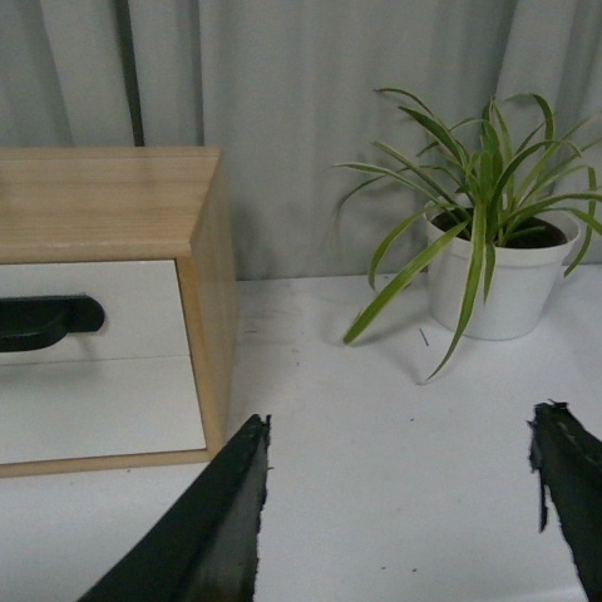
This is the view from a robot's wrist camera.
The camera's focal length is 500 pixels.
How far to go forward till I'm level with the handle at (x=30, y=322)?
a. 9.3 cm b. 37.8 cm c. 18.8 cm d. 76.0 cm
c
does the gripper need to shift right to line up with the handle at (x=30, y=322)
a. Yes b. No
b
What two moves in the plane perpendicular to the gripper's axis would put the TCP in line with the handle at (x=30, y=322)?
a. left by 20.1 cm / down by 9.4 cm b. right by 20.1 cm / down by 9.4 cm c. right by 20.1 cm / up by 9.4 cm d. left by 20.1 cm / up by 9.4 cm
a
